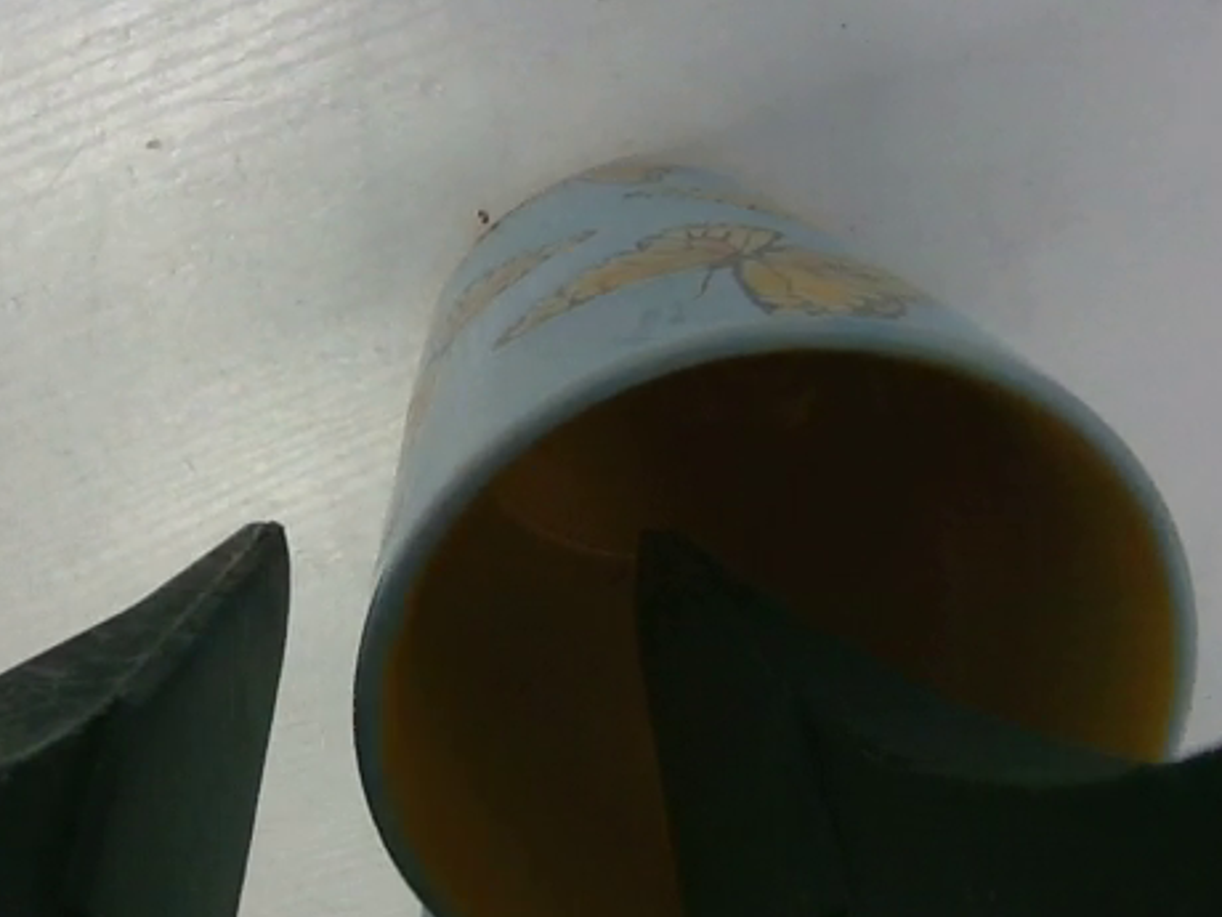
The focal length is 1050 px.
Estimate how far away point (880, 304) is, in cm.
10.0
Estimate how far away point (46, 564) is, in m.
0.229
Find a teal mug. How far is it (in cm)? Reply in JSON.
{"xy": [657, 354], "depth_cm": 9.2}
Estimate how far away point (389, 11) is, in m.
0.188
